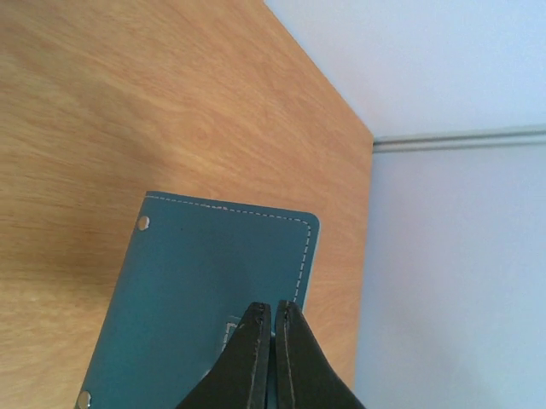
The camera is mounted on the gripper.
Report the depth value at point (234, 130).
roughly 33.2 centimetres

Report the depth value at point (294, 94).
roughly 43.2 centimetres

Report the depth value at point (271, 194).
roughly 39.1 centimetres

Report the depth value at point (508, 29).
roughly 37.0 centimetres

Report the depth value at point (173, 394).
roughly 11.4 centimetres

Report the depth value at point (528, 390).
roughly 55.5 centimetres

